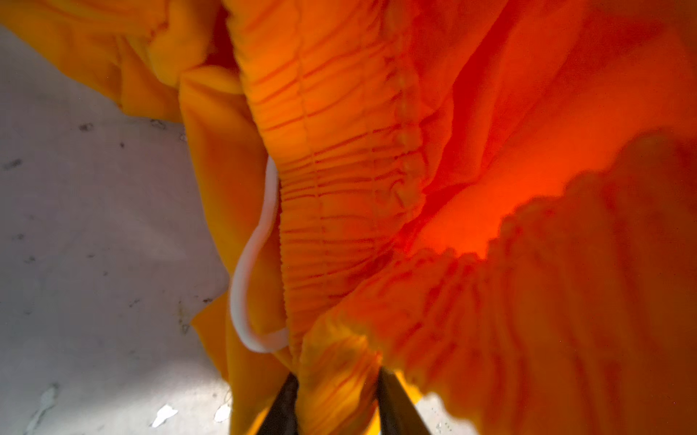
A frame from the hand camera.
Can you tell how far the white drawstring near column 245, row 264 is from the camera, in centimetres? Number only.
8.6
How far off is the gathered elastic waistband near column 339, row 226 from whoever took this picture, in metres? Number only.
0.079
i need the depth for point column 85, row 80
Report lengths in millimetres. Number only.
79
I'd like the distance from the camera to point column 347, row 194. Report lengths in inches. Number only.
3.1
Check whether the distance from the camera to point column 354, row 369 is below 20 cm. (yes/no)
Yes
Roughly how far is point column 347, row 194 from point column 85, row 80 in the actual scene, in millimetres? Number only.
91
